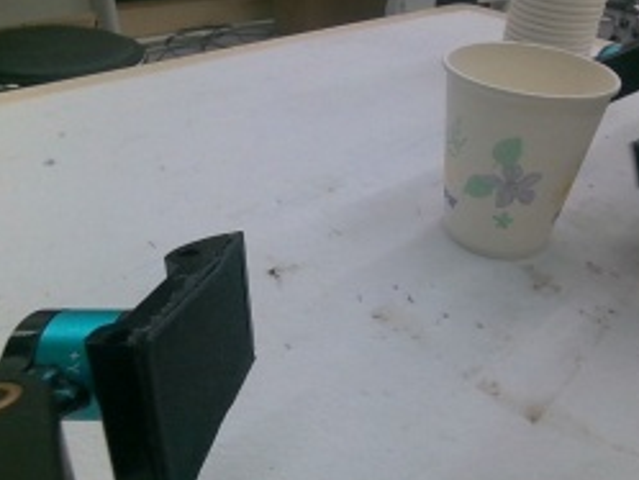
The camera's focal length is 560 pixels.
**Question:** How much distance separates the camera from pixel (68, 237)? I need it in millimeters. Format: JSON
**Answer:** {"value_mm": 263}

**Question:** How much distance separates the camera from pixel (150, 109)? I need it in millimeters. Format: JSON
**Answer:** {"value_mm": 382}

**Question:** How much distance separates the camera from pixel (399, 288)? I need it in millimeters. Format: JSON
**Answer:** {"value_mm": 233}

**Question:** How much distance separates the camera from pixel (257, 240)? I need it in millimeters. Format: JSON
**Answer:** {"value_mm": 261}

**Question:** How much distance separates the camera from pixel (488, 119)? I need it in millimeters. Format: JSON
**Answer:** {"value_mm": 211}

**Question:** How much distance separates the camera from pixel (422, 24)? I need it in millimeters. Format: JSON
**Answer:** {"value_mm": 587}

